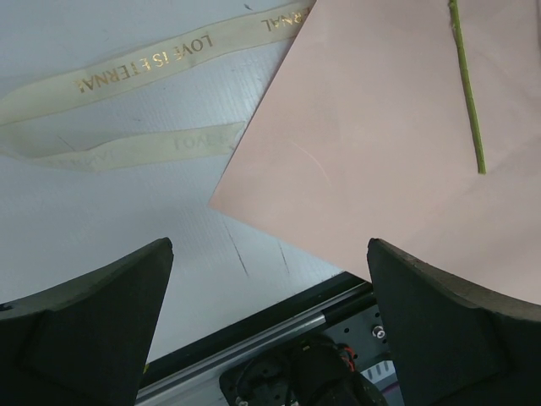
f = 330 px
Input: Is the point at (36, 241) nearer to the camera than the point at (324, 309), or the other way round?
Output: the point at (36, 241)
Input: Is it the case that the point at (38, 48) is closer to the camera than the point at (297, 222)? Write 1 for yes and 0 for no.
Output: 1
Input: If I'm looking through this camera, how far away is the point at (159, 56) (cm)?
Output: approx. 25.9 cm
Input: How far back from the lens is the point at (224, 150) (cm)?
Output: approx. 29.1 cm
Input: What's the camera depth reading for the point at (13, 293) (cm)?
Output: approx. 27.5 cm
